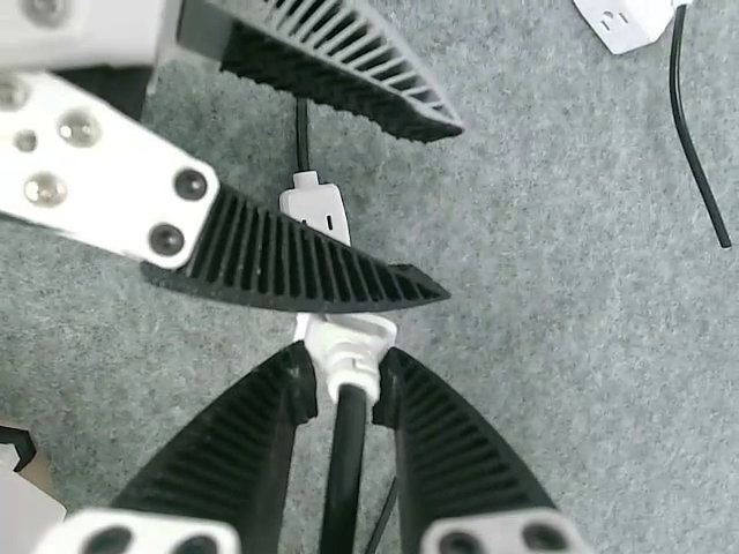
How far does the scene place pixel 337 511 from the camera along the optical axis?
10.2cm

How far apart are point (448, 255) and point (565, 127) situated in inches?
3.72

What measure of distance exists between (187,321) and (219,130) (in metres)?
0.094

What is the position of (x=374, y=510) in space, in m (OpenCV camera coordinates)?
(-0.003, 0.139, 0.312)

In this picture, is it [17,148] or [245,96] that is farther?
[245,96]

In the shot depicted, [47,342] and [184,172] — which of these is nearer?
[184,172]

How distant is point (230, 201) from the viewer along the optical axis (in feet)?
0.362

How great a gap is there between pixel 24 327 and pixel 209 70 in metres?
0.145

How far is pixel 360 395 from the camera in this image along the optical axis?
11.8 centimetres

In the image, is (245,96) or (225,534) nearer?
(225,534)

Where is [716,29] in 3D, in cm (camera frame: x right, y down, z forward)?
(19.0, -14.1, 29.3)

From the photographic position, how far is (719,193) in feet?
1.046

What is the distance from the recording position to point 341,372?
0.392 feet

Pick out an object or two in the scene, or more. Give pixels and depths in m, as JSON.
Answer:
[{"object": "small white socket", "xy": [314, 210], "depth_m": 0.253}, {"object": "white two-prong plug", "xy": [348, 337], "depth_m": 0.127}]

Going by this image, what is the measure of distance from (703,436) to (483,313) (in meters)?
0.196

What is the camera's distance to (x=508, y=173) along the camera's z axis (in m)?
0.284

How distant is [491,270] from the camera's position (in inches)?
11.59

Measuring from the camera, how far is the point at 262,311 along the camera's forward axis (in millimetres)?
267
